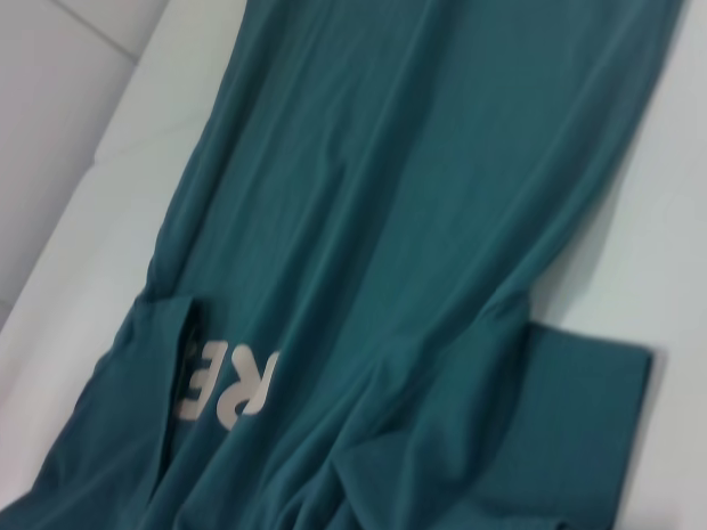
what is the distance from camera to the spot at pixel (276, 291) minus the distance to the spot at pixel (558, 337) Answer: 15.3 cm
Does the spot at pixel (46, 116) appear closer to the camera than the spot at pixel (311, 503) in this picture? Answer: No
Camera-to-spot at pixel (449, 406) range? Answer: 29.9 cm
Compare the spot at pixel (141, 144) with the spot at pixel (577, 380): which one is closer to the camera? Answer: The spot at pixel (577, 380)
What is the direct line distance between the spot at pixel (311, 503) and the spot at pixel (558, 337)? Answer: 13.7 cm
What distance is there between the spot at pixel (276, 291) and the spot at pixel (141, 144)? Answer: 44.7 cm
